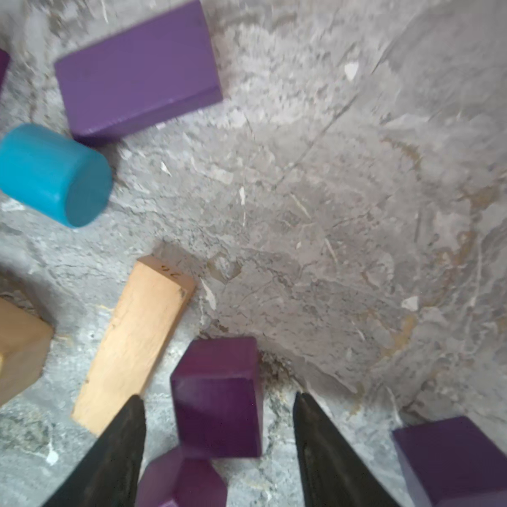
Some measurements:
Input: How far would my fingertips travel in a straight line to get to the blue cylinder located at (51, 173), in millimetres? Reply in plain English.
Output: Something like 97mm.
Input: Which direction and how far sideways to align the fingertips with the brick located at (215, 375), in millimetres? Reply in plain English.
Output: 3mm left to line up with the brick located at (215, 375).
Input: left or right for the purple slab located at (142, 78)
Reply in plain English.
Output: Should be left.
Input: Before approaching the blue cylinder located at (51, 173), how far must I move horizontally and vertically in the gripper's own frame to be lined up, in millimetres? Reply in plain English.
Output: The alignment correction needed for the blue cylinder located at (51, 173) in the tool frame is 60mm left and 66mm up.
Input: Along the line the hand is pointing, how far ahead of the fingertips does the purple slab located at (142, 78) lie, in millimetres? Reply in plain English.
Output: It's 57mm.
